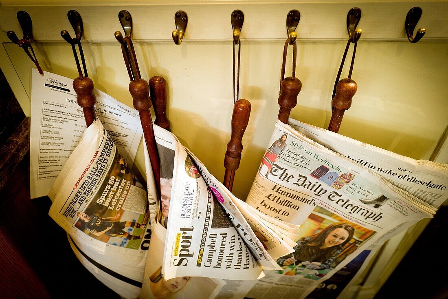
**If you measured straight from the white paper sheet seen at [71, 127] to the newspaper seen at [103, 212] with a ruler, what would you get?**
0.181 meters

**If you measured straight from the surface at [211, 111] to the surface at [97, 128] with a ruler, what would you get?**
0.218 meters

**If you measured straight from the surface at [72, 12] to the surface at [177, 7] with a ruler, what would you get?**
0.166 meters

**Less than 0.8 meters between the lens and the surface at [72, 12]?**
Yes

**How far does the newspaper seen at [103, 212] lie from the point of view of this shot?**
0.594 meters

